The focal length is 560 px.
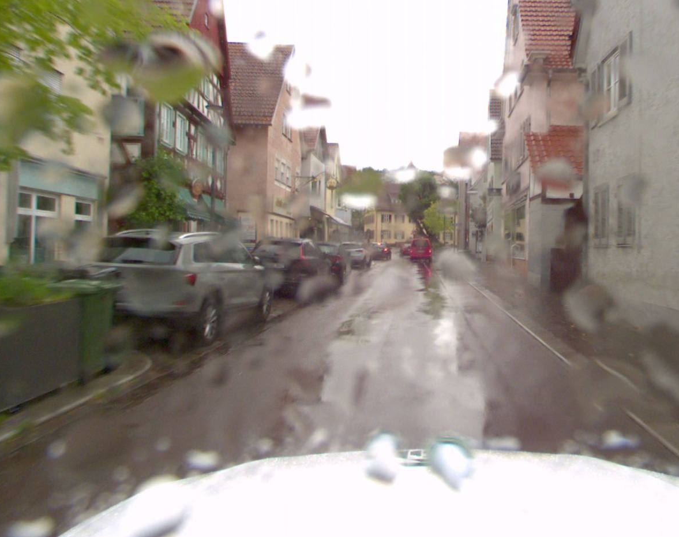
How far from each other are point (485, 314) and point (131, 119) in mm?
12102

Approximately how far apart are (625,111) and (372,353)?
251 inches

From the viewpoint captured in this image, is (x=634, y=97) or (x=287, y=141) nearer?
(x=634, y=97)

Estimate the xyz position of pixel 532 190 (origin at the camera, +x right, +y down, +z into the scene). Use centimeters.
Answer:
(660, -260, 1809)

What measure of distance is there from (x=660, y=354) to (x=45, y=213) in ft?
42.2

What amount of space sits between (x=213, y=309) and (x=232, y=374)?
4.79 feet

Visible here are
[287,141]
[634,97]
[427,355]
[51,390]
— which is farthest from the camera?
[287,141]

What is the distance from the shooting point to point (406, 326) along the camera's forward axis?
10047 mm

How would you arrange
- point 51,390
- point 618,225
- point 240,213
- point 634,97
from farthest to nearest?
point 240,213 → point 618,225 → point 634,97 → point 51,390

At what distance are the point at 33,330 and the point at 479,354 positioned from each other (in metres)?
5.03

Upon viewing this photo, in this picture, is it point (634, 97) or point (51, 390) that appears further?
point (634, 97)

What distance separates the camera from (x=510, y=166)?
26219 millimetres

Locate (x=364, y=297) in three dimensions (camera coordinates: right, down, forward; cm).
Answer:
(81, 77, 1572)

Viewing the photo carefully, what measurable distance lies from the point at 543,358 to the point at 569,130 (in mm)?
13787

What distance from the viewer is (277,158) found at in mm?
31959

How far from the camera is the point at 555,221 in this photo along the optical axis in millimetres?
16454

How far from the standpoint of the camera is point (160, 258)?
315 inches

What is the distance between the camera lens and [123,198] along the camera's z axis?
1725cm

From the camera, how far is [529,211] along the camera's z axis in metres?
18.5

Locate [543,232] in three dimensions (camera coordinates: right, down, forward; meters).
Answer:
(6.35, -1.08, 16.54)

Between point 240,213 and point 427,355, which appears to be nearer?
point 427,355

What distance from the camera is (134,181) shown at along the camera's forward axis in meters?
16.9

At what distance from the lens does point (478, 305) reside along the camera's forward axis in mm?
12944
